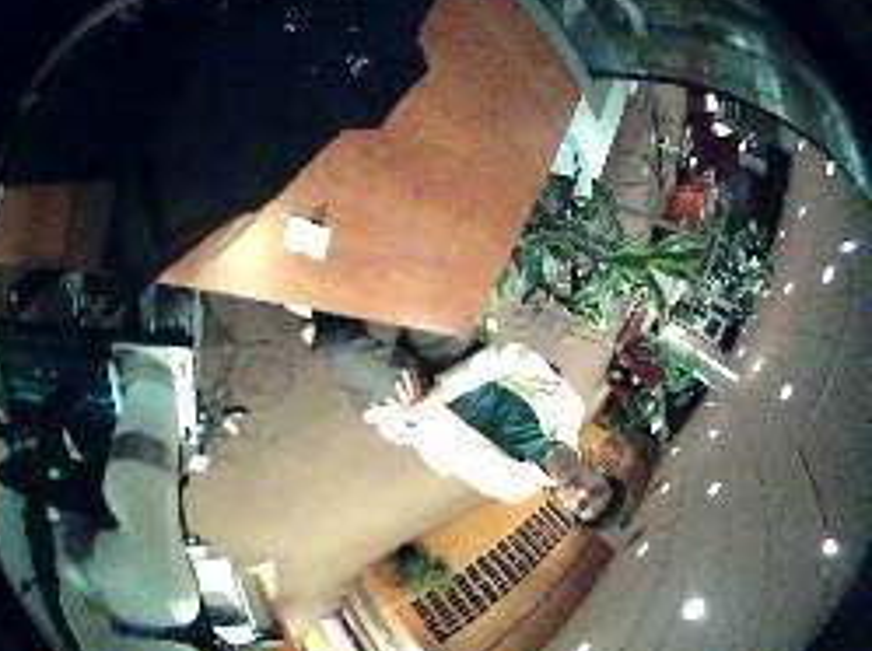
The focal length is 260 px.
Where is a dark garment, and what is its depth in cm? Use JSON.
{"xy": [492, 407], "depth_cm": 85.8}
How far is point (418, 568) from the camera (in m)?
3.16
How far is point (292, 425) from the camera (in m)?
1.33
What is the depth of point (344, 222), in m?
0.29
